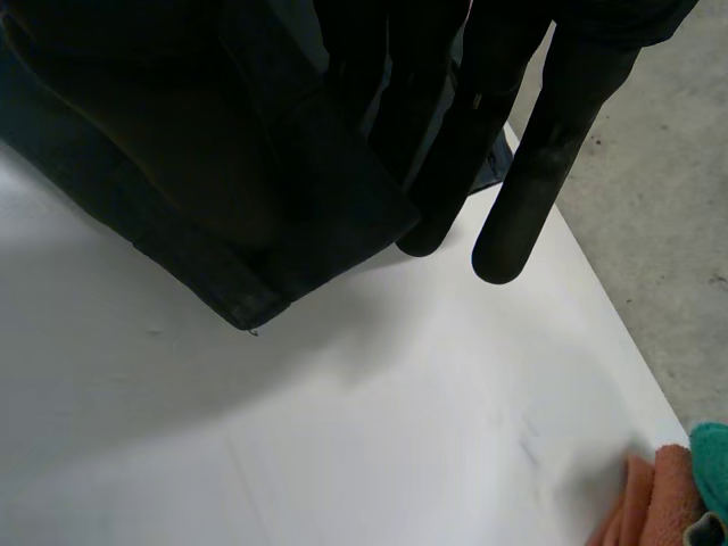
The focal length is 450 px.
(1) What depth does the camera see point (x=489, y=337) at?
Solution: about 25.8 centimeters
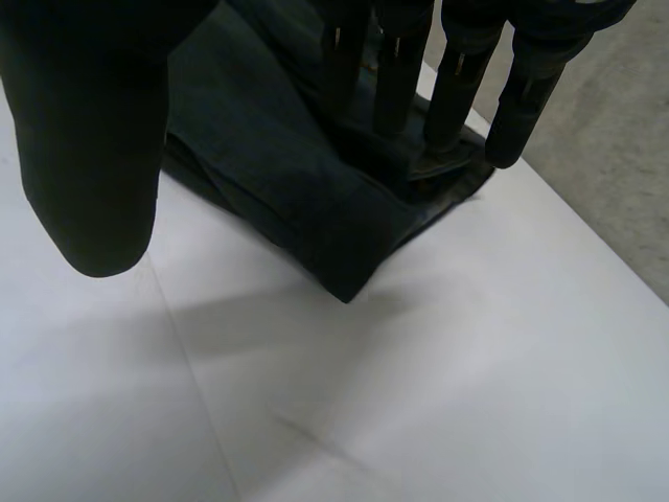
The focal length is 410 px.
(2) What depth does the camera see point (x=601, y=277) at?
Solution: about 44.1 centimeters
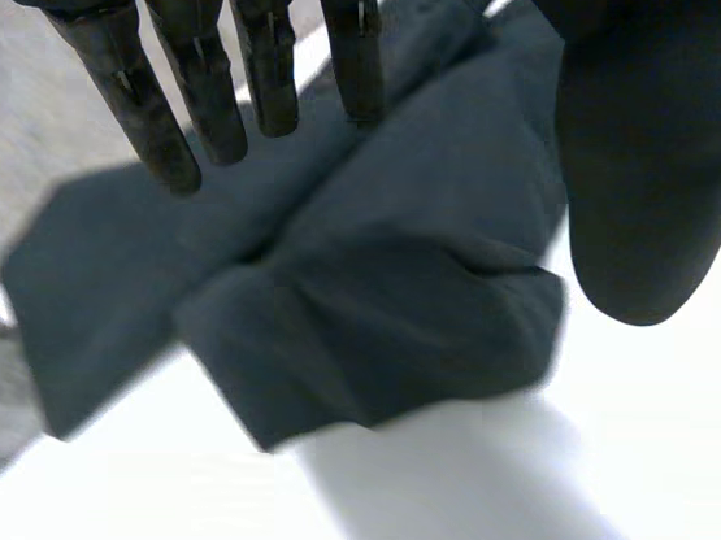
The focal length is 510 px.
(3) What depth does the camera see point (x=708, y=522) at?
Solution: about 15.6 centimeters
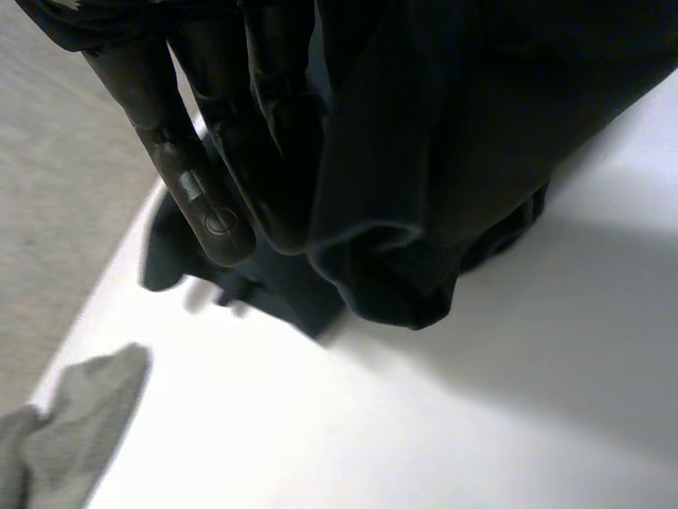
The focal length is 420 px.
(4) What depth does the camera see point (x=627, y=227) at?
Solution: about 12.2 centimeters
